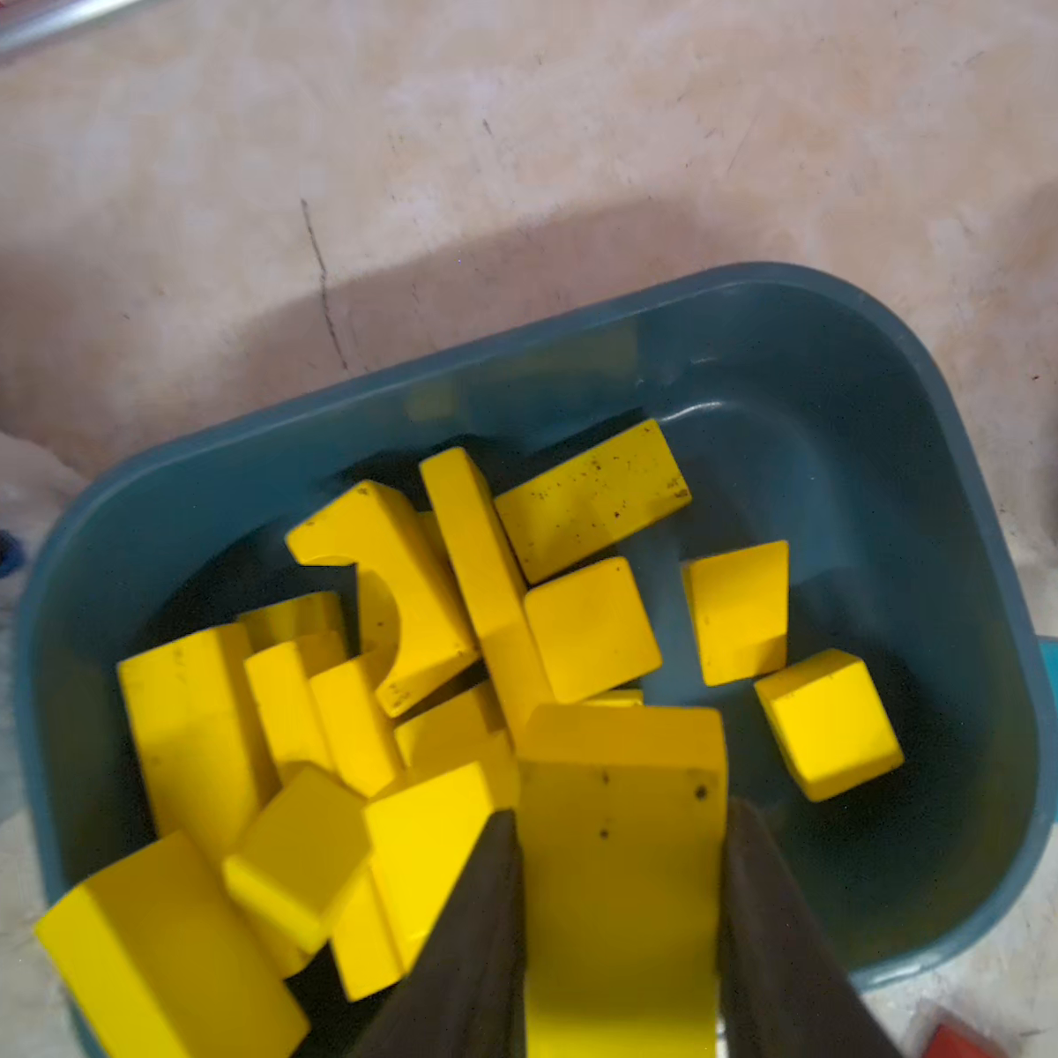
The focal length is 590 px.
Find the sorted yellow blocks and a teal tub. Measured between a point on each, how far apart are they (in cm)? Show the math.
Sorted yellow blocks: at (592, 627), depth ≈ 15.1 cm
Teal tub: at (816, 412), depth ≈ 19.9 cm
Difference in the image plane ≈ 9.4 cm
Depth difference = 19.9 − 15.1 = 4.8 cm
Straight-line distance = √(difference in the image plane² + depth difference²) = √(9.4² + 4.8²) = 10.6 cm
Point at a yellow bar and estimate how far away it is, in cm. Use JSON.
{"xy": [623, 917], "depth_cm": 7.9}
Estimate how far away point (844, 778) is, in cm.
17.4
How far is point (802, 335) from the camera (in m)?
0.170
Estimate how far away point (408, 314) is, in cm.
22.4
